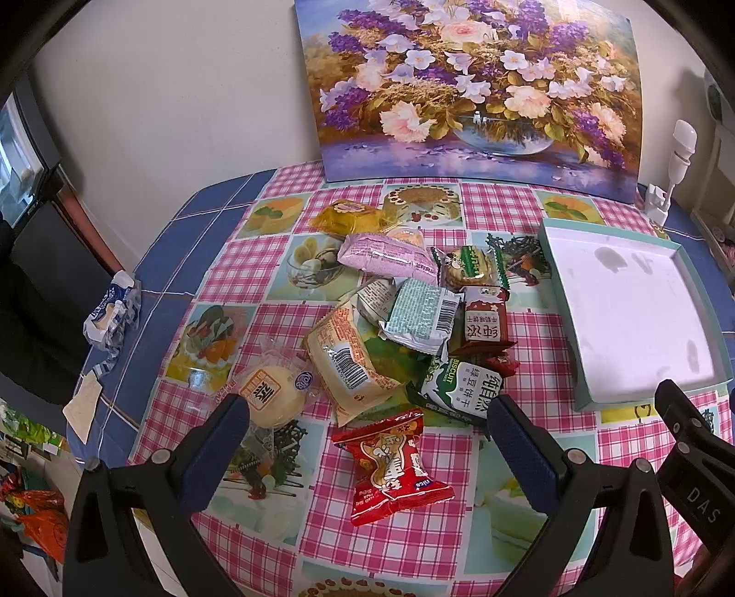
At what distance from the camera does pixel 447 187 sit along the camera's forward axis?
401 millimetres

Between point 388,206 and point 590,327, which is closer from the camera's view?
point 590,327

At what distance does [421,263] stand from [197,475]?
0.251m

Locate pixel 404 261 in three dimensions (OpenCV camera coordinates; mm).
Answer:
(36, -52, 267)

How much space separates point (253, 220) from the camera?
1.490ft

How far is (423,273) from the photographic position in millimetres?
269

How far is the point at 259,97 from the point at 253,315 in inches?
19.03

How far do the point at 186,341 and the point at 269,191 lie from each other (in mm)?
346

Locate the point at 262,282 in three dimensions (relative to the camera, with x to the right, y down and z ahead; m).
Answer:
(-0.138, -0.045, 0.357)

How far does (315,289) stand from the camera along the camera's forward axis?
330mm

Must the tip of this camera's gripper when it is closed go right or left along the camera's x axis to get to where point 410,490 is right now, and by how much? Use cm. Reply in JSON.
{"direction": "right", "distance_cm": 2.9}

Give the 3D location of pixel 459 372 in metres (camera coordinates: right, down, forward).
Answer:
(0.075, 0.046, 0.215)

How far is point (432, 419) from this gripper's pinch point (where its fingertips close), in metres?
0.119

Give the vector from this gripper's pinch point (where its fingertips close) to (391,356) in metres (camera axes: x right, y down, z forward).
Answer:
(0.024, 0.003, 0.132)

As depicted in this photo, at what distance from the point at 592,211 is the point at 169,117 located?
3.140 feet

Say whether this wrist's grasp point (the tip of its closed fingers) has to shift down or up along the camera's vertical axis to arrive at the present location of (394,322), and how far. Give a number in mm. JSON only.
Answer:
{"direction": "up", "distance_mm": 29}

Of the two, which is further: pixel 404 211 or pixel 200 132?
pixel 200 132

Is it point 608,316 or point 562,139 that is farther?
point 562,139

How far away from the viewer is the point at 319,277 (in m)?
0.340

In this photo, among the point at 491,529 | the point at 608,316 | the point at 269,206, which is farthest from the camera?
the point at 269,206

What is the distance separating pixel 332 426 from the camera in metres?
0.234

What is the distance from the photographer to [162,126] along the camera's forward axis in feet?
1.578

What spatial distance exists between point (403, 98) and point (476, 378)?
0.415m

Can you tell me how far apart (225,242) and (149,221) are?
707 mm

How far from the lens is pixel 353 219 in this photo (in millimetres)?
321

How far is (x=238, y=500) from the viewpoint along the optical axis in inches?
7.86

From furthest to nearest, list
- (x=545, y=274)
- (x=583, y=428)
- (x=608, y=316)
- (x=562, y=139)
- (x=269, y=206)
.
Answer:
(x=269, y=206) > (x=562, y=139) > (x=545, y=274) > (x=608, y=316) > (x=583, y=428)
